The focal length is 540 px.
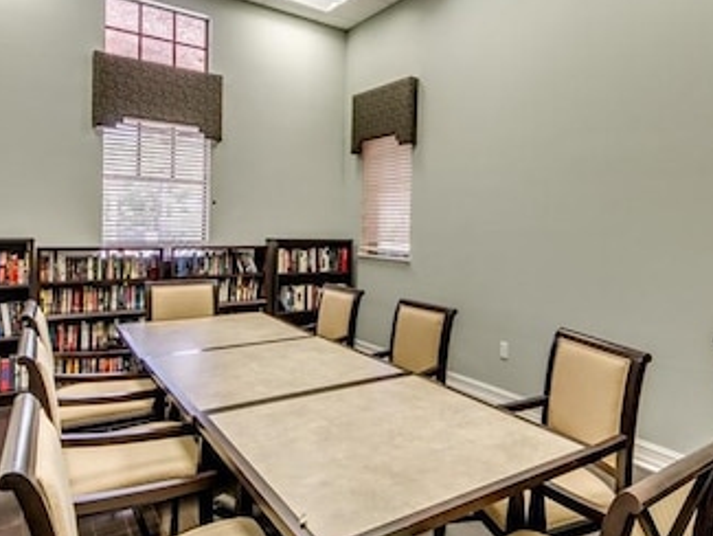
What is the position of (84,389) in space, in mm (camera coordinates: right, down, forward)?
(-1377, 610, 3032)

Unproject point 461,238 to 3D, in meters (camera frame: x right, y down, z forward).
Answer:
(0.86, -0.25, 4.27)

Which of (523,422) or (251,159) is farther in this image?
(251,159)

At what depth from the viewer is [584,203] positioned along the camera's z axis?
3279 millimetres

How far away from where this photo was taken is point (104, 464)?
216cm

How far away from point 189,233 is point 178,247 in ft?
1.04

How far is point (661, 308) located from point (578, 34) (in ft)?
5.89

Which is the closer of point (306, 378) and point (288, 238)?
point (306, 378)

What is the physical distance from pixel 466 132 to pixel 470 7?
3.24ft

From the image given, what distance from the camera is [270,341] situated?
2.99 m

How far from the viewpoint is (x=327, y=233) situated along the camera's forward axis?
5686 mm

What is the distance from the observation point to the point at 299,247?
5.34m

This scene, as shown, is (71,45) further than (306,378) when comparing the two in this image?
Yes

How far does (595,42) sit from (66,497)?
134 inches

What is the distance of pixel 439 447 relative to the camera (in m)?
1.59

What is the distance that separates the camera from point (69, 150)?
4480mm

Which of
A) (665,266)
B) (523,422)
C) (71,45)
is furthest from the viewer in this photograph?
(71,45)

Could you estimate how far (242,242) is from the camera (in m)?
5.26

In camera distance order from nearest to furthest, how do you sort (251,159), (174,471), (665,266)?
(174,471) → (665,266) → (251,159)

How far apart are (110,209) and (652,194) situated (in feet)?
13.4

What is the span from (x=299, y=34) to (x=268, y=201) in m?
1.72

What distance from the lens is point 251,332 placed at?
3224mm

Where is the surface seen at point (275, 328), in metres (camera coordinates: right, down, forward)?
(-0.46, 0.34, 3.35)
